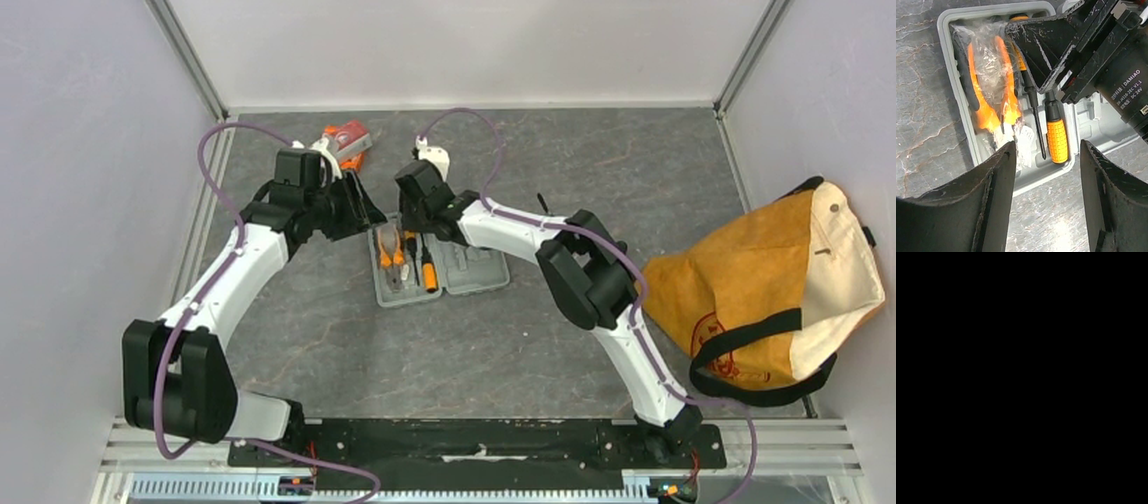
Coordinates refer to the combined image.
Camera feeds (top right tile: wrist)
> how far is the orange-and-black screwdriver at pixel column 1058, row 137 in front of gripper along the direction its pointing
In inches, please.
4 inches
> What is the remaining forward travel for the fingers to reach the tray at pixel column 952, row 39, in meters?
0.11 meters
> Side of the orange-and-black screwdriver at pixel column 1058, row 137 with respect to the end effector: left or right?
right
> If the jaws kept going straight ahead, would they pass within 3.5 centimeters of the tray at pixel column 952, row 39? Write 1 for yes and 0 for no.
0
